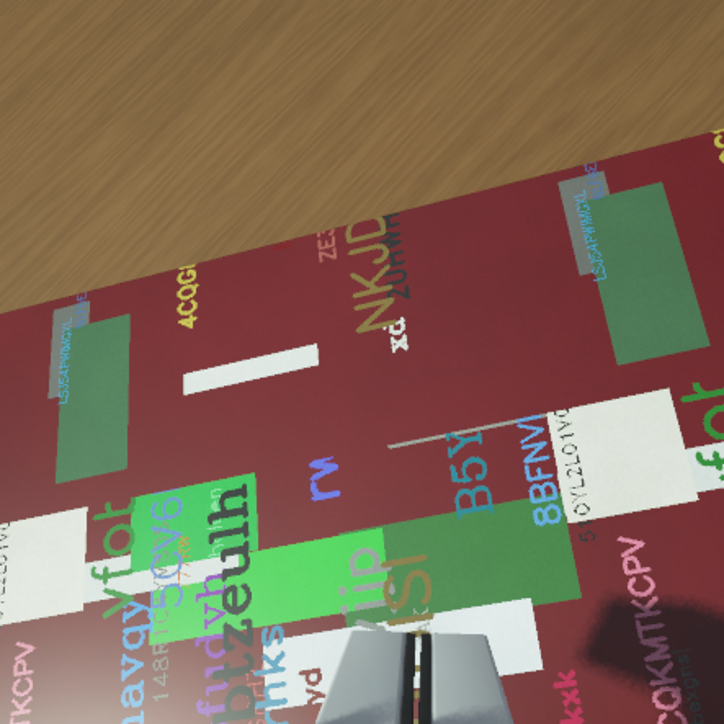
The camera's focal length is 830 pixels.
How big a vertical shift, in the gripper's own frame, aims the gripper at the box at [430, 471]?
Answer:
up by 1.5cm
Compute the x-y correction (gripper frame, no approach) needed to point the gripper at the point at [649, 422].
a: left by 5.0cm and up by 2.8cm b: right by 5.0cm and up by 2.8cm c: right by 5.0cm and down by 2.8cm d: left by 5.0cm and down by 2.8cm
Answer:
b: right by 5.0cm and up by 2.8cm
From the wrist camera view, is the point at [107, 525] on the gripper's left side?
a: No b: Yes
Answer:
b: Yes
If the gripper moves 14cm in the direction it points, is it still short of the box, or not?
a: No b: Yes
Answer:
a: No
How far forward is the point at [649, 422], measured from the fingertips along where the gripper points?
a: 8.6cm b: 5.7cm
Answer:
b: 5.7cm
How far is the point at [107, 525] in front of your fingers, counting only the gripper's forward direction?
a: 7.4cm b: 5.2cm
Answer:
a: 7.4cm
